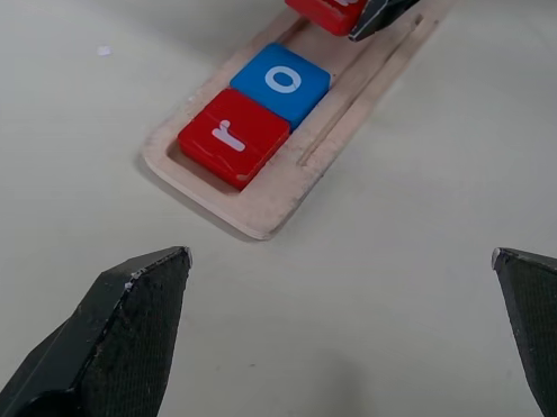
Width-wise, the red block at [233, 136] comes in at 32 mm.
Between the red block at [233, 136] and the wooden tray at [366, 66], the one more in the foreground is the red block.
